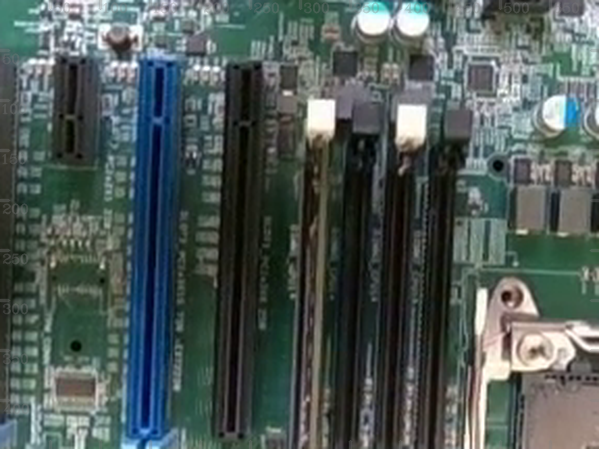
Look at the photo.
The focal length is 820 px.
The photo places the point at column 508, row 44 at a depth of 21 centimeters.
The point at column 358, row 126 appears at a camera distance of 18 centimeters.
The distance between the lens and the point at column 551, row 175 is 20 centimeters.
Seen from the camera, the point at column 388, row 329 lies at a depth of 20 centimeters.
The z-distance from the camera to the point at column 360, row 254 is 20 centimeters.
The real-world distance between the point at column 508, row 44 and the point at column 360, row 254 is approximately 6 centimeters.
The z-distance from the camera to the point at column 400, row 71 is 20 centimeters.
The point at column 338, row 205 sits 20 centimeters from the camera.
